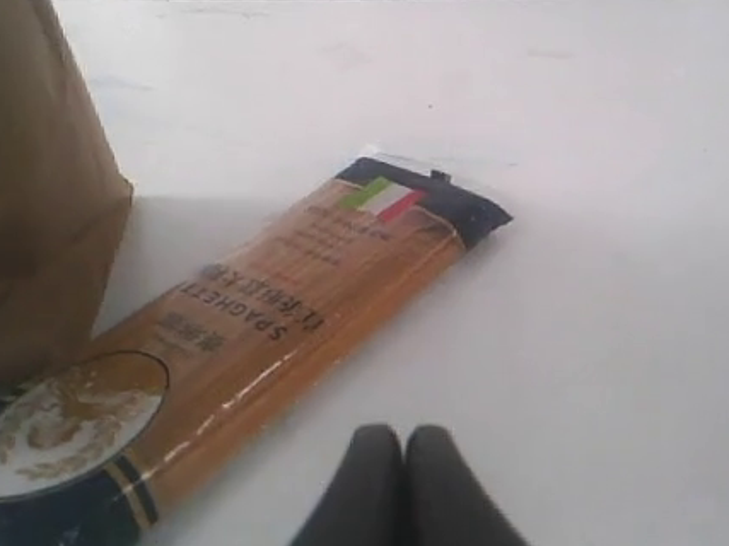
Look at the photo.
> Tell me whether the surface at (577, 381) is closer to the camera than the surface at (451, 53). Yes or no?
Yes
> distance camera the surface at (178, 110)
About 546 mm
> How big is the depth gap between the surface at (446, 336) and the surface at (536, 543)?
About 79 mm
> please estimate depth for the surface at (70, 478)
About 276 mm
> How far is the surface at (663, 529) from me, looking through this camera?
About 284 mm
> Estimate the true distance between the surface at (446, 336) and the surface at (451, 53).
About 289 mm
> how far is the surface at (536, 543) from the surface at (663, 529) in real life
About 43 mm
